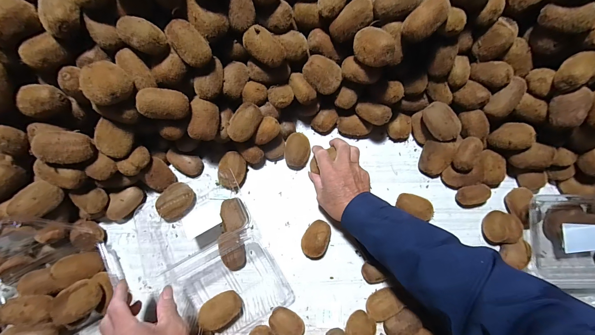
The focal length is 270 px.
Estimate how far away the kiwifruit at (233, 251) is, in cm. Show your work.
Edges: (228, 231), (236, 271)
Actual size ≈ 6.9 cm
Size in the image = √((236 - 228)² + (271 - 231)²) = 41 px
Distance from the camera = focal length × actual size / size in the image = 270 × 6.9 / 41 = 45.4 cm
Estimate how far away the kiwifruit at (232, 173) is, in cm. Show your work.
Edges: (233, 151), (233, 190)
Actual size ≈ 7.2 cm
Size in the image = 190 - 151 = 39 px
Distance from the camera = focal length × actual size / size in the image = 270 × 7.2 / 39 = 49.8 cm
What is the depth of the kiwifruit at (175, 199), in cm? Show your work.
Edges: (160, 216), (190, 186)
Actual size ≈ 7.5 cm
Size in the image = √((190 - 160)² + (216 - 186)²) = 42 px
Distance from the camera = focal length × actual size / size in the image = 270 × 7.5 / 42 = 48.2 cm
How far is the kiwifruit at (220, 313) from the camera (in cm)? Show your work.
Edges: (198, 325), (241, 297)
Actual size ≈ 8.1 cm
Size in the image = √((241 - 198)² + (325 - 297)²) = 51 px
Distance from the camera = focal length × actual size / size in the image = 270 × 8.1 / 51 = 42.9 cm
